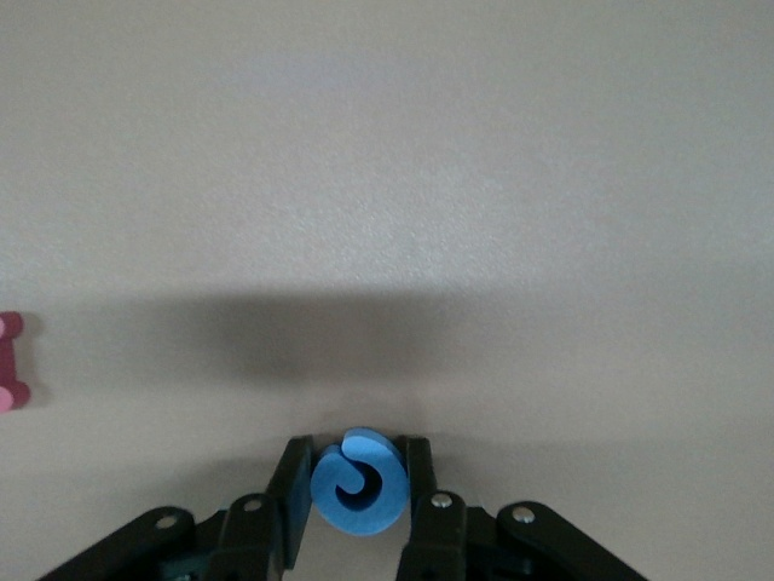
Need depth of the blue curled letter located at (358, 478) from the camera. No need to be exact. The blue curled letter located at (358, 478) sits about 14 centimeters away.
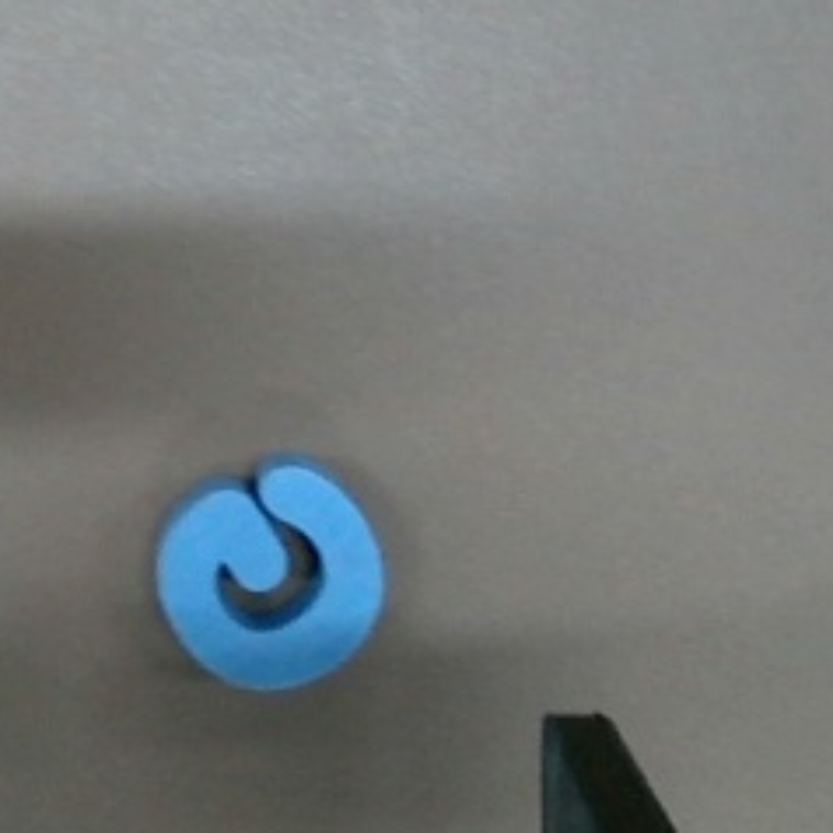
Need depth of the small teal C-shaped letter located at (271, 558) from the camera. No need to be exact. The small teal C-shaped letter located at (271, 558) sits about 19 centimeters away.
